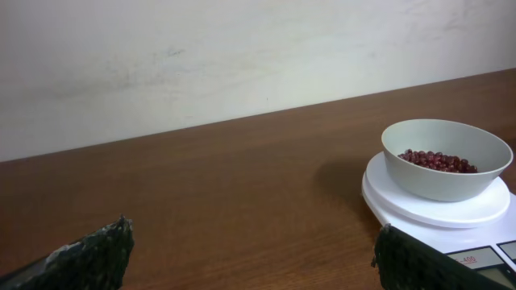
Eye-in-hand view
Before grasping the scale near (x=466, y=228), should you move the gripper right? yes
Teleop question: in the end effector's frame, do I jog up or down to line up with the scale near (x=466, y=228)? down
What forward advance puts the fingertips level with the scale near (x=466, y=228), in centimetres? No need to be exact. 13 cm
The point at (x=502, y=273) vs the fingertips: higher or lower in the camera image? lower
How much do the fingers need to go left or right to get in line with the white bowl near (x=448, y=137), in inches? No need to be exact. right 9 in
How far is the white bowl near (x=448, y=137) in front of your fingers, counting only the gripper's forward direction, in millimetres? 228 mm
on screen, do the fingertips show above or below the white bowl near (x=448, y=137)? below
